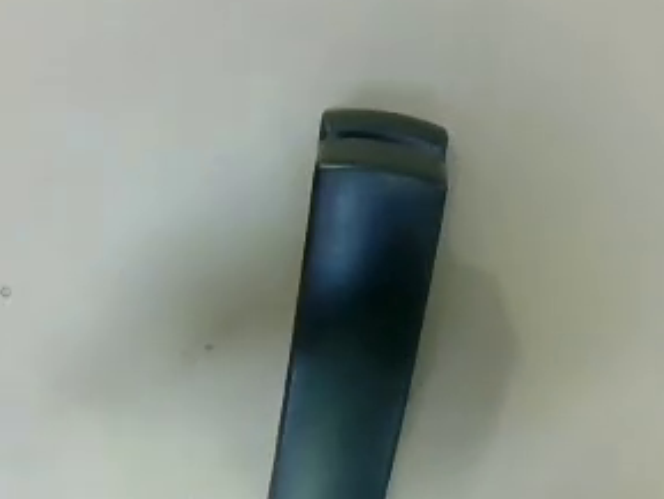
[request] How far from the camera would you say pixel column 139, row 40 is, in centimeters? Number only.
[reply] 21.6
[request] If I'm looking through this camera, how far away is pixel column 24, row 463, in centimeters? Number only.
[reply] 24.0
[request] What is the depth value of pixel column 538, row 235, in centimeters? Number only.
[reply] 22.0
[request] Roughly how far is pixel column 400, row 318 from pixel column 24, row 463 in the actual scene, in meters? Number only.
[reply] 0.135
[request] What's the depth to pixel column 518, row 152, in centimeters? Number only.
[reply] 21.7
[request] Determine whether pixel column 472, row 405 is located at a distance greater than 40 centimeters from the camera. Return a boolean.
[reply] false
